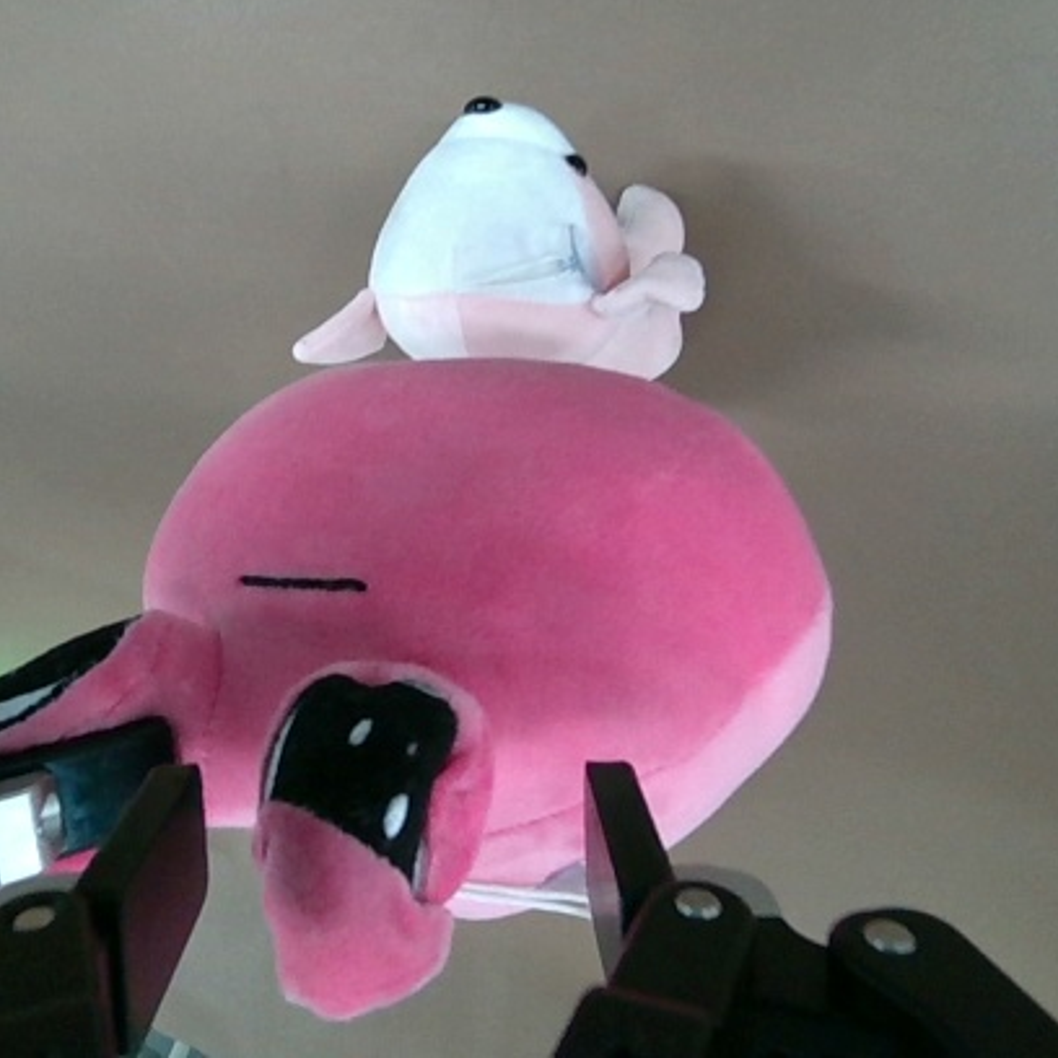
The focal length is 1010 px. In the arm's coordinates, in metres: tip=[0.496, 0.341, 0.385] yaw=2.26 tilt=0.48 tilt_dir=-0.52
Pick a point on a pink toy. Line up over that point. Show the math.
Pink toy: at (442, 584)
Spot straight below the gripper: (391, 804)
Offset right in the picture ~ -0.009 m, after correcting for the viewing angle (in raw pixels, the point is right of the landing spot)
Offset up in the picture ~ 0.023 m
Picture right, in the arm's axes = (cos(yaw), sin(yaw)) = (cos(2.26), sin(2.26)) = (-0.636, 0.772)
Picture up, in the arm's axes = (-sin(yaw), cos(yaw)) = (-0.772, -0.636)
Move = offset right * picture right + offset up * picture up = -0.009 * (-0.636, 0.772) + 0.023 * (-0.772, -0.636) = (-0.012, -0.022) m
Goal = tip + move = (0.496, 0.341) + (-0.012, -0.022) = (0.484, 0.319) m
Length of the move = sqrt((-0.012)**2 + (-0.022)**2) = 0.025 m
Lined up before moving (within 0.02 m)? 0.025 >= 0.02, so no
